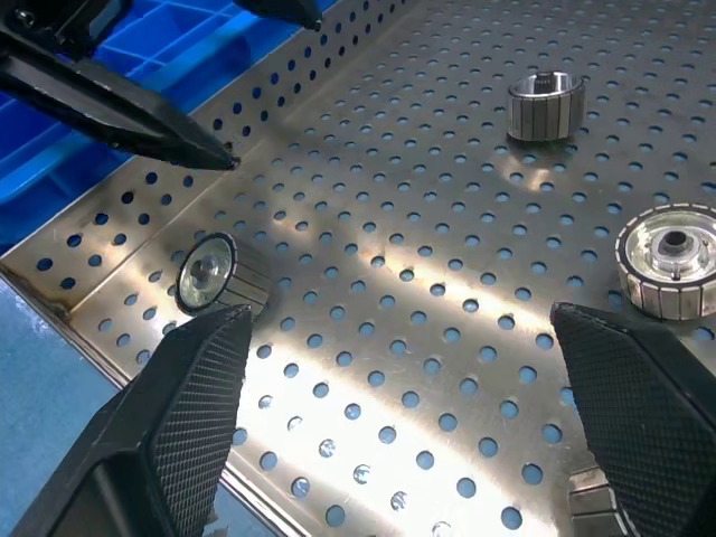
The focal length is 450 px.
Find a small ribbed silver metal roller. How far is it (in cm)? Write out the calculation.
Position in the image: (545, 101)
Edge pixels: (508, 105), (584, 105)
Size in the image = 584 - 508 = 76 px
True size ≈ 3.7 cm
Depth = focal length × true size / size in the image = 450 × 3.7 / 76 = 21.9 cm
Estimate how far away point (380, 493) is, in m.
0.154
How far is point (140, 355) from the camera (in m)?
0.200
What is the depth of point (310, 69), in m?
0.290
